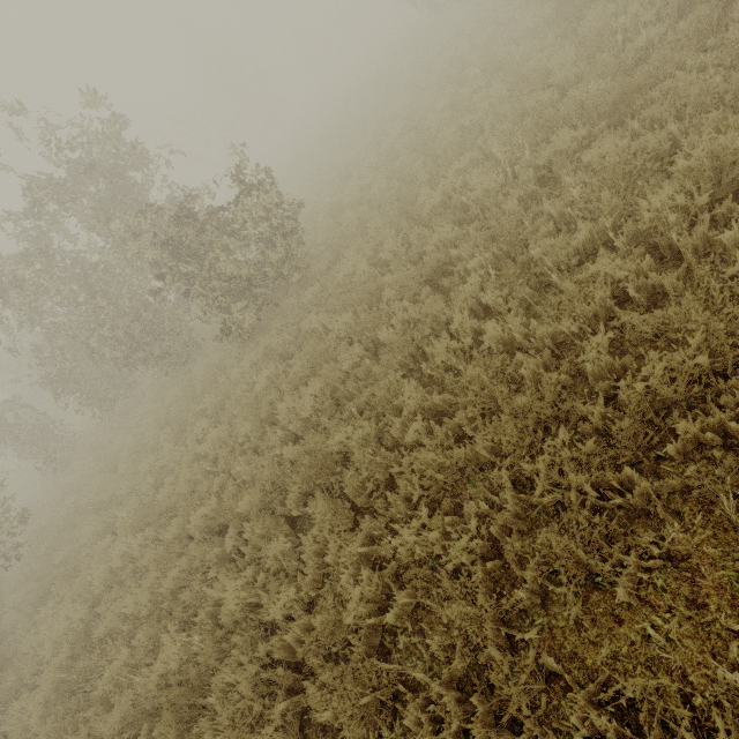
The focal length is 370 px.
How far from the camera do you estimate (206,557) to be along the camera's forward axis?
5922mm

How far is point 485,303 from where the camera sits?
16.4 ft

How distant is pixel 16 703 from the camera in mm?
6773

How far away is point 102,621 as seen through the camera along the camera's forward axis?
22.7 feet

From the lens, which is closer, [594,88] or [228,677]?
[228,677]

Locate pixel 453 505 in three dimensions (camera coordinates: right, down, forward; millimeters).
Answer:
(902, 1462, 3982)

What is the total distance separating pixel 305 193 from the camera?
1670cm

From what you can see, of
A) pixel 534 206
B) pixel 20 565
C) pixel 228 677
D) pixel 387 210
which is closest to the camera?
pixel 228 677

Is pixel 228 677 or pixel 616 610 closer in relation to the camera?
pixel 616 610

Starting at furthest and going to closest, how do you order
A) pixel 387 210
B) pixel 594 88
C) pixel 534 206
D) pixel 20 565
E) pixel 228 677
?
pixel 20 565
pixel 387 210
pixel 594 88
pixel 534 206
pixel 228 677

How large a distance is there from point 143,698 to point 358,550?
13.0 ft

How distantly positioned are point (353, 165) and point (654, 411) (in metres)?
13.3

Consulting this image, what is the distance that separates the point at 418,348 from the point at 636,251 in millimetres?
2991

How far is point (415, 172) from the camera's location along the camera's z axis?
29.2 ft

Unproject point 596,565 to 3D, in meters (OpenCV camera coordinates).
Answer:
(1.66, 1.43, 2.70)

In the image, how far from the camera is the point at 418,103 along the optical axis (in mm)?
13375

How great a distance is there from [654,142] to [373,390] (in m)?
4.62

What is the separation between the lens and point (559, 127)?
5.70 m

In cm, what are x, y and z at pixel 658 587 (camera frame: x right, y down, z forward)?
(205, 154, 262)

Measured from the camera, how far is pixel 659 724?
2256 millimetres

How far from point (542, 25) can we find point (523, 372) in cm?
1068

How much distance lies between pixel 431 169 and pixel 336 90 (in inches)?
1367

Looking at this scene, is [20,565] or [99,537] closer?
[99,537]
